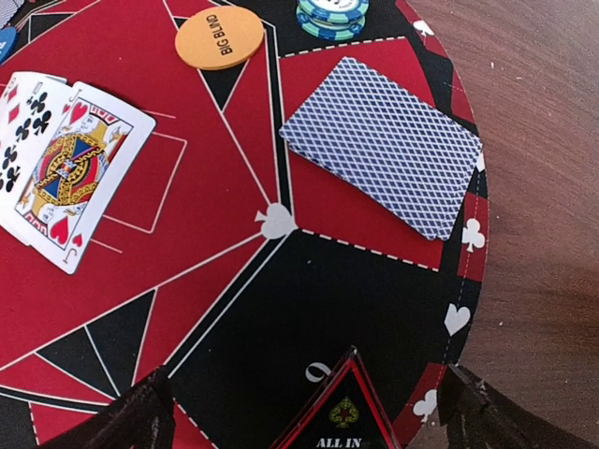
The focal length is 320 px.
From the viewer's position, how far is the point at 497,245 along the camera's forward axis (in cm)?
14.2

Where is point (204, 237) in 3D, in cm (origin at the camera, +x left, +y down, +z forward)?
(4.2, 0.6, 12.9)

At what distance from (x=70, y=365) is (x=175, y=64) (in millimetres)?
161

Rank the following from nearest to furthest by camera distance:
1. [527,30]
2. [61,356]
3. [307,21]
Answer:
[61,356] < [307,21] < [527,30]

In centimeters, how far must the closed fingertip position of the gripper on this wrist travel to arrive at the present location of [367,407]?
4.5

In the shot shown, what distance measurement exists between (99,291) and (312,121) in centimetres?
12.5

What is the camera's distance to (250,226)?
132 mm

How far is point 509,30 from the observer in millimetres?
180

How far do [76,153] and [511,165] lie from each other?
23.1cm

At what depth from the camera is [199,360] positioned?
11.9 centimetres

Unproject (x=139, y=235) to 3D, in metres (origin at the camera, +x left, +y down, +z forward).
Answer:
(0.072, 0.006, 0.127)

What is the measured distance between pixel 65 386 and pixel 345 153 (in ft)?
0.575

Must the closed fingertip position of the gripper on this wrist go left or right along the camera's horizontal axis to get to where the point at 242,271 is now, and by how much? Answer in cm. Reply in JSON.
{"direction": "left", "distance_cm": 2.7}

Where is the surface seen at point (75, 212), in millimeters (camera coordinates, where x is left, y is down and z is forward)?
(108, -4, 123)

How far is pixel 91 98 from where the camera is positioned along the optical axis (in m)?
0.130

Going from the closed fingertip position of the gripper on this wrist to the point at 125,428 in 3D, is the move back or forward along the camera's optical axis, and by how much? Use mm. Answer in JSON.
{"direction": "back", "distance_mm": 31}

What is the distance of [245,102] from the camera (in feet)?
0.470

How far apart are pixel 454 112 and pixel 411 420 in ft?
0.514

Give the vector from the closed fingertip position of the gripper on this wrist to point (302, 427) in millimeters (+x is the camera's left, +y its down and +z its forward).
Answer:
(2, 33, 24)

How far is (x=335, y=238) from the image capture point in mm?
134

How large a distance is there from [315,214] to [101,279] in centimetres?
10.1

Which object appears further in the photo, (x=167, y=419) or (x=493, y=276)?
(x=493, y=276)

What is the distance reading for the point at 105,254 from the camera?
12.4cm

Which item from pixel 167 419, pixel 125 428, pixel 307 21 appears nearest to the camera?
pixel 125 428

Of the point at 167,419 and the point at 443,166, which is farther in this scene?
the point at 443,166

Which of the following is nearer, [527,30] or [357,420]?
[357,420]

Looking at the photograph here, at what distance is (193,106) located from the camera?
14.1 cm
